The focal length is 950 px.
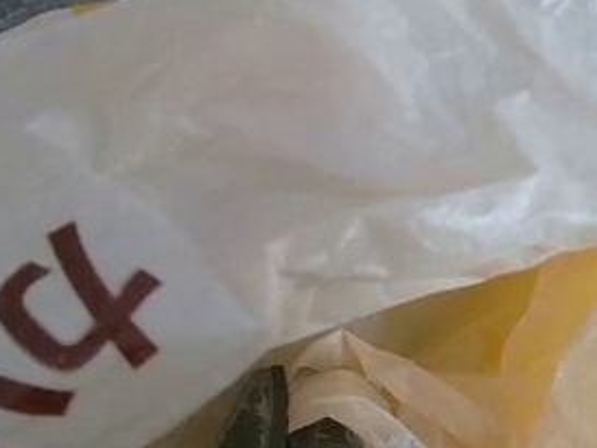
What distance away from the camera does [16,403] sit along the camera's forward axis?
0.316 feet

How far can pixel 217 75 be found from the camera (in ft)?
0.376

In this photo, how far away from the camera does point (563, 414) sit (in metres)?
0.141

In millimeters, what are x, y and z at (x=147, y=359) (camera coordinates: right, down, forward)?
(-16, 15, 103)

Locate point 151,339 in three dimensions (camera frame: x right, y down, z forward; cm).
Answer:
(-1.6, 1.3, 10.3)

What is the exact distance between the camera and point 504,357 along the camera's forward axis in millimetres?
145

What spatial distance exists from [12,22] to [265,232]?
0.060 metres

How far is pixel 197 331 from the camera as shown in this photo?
4.16 inches

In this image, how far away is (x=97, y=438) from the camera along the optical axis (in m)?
0.100

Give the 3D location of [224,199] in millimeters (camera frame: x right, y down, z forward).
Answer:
(-9, -3, 110)

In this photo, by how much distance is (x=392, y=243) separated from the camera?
0.373ft

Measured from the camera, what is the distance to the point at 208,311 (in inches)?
4.18

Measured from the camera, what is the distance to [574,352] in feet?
0.475
